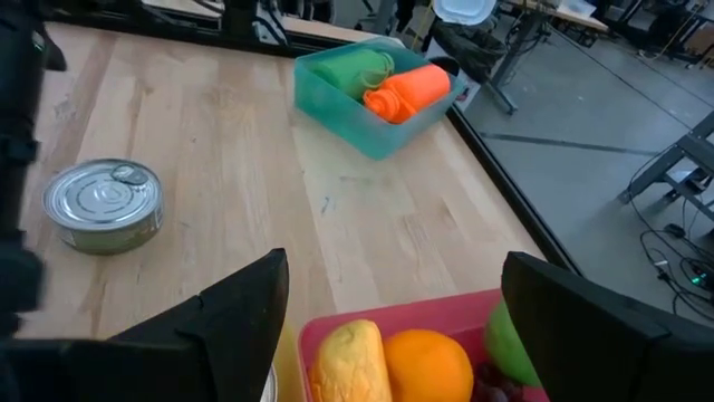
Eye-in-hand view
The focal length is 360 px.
Give the straight-line distance between the teal bin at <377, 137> and the tool tip.
That's about 38.9 centimeters.
How far across, left or right, is the can at <103, 197> from the jaws?
Just about 23.0 centimeters left.
gripper pushed 46 centimeters where it points... still short of the can at <103, 197>? Reply YES or NO.
NO
